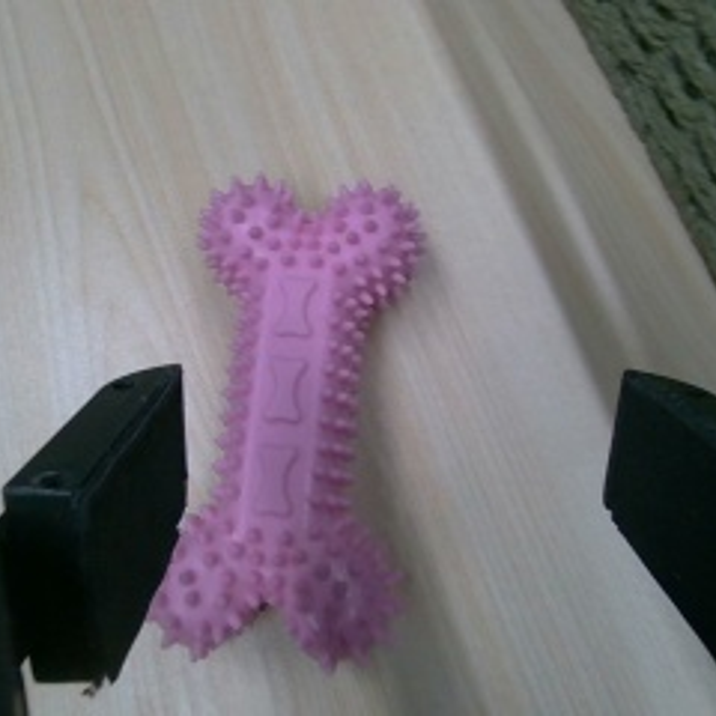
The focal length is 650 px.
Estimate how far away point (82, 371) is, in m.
0.18
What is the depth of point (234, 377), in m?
0.16
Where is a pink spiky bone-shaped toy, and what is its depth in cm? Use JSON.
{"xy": [290, 428], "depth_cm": 14.8}
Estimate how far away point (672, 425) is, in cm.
8.4
